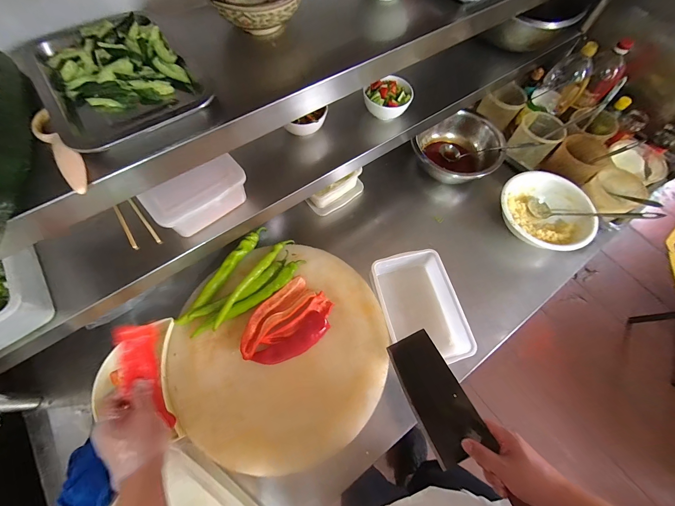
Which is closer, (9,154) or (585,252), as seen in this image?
(9,154)

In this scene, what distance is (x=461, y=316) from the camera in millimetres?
656

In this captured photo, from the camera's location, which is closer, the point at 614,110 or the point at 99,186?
the point at 99,186

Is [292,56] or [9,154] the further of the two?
[292,56]

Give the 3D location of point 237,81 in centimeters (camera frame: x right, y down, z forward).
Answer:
(-18.5, -31.8, 53.2)

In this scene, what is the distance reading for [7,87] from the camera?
1.192ft

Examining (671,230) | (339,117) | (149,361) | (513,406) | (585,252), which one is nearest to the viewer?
(149,361)

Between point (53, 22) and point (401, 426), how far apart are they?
3.419 ft

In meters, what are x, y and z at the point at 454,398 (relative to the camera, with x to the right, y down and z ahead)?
(0.210, 0.262, 0.517)

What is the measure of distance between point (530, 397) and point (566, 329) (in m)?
0.470

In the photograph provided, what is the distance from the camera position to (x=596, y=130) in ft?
3.026

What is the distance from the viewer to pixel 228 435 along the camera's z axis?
0.558m

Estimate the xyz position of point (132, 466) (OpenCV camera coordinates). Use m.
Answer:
(-0.281, 0.294, 0.394)

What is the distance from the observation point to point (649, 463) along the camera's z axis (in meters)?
1.308

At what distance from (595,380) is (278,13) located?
80.71 inches

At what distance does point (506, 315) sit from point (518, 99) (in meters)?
0.708

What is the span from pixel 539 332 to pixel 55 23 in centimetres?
218.7

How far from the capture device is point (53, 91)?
38.8 cm

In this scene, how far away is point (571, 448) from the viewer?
4.512 ft

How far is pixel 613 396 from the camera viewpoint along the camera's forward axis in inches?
56.71

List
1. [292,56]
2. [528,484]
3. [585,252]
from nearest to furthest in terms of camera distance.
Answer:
1. [528,484]
2. [292,56]
3. [585,252]

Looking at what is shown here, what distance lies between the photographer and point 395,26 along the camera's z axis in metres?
0.578

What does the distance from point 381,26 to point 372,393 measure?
746 mm
